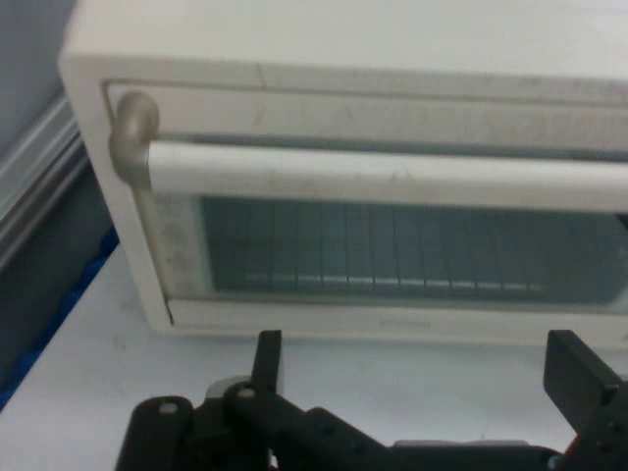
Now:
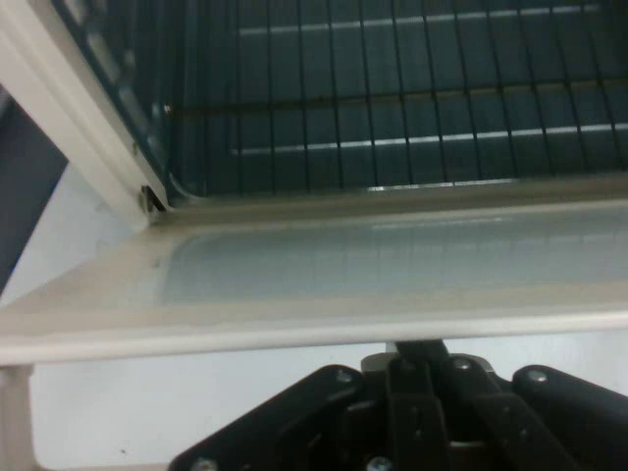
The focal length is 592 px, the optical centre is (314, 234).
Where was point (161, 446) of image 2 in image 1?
out of view
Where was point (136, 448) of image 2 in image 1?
out of view
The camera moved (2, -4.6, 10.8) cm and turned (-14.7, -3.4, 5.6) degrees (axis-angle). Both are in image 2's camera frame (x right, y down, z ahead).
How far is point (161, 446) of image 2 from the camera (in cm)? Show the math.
Same point in image 1: out of view, so can't triangulate
Depth by eye ≈ 39.3 cm
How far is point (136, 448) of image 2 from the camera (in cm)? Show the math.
Same point in image 1: out of view, so can't triangulate
Depth by eye ≈ 39.3 cm
